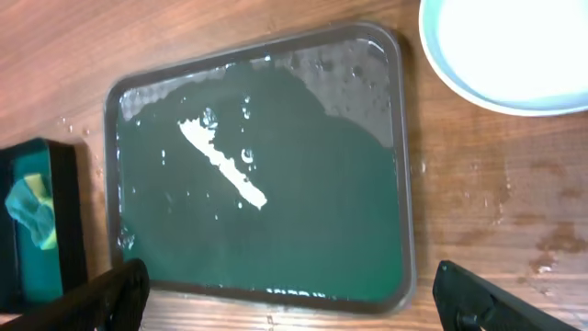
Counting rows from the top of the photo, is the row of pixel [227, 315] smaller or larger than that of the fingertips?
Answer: Larger
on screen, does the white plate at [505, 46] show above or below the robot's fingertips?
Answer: Above
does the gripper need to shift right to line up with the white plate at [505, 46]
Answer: Yes
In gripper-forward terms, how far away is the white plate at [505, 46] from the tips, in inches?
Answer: Around 8.3 inches
